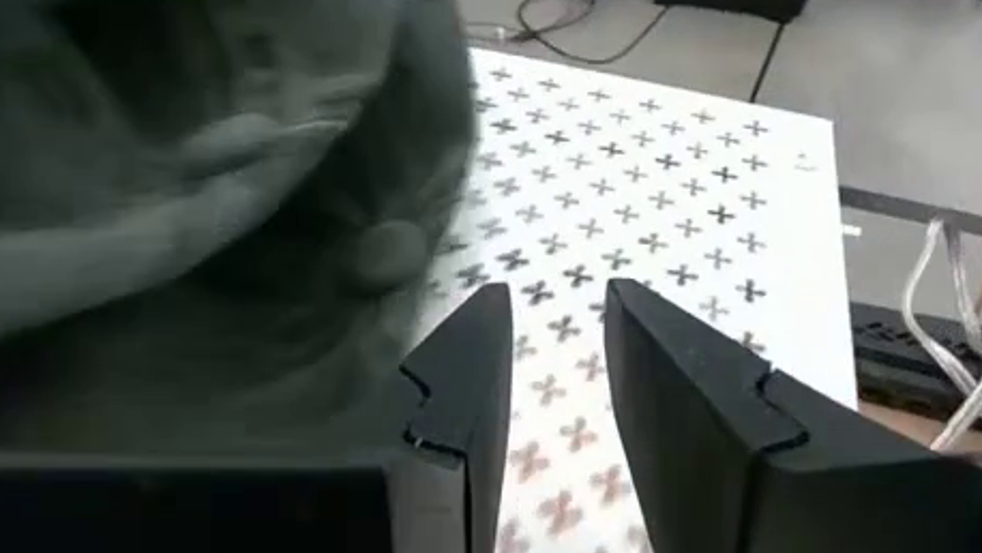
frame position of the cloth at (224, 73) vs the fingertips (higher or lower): higher
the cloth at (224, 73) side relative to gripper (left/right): left
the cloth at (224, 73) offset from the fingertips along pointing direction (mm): 43
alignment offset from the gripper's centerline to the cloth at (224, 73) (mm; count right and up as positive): -64, 29
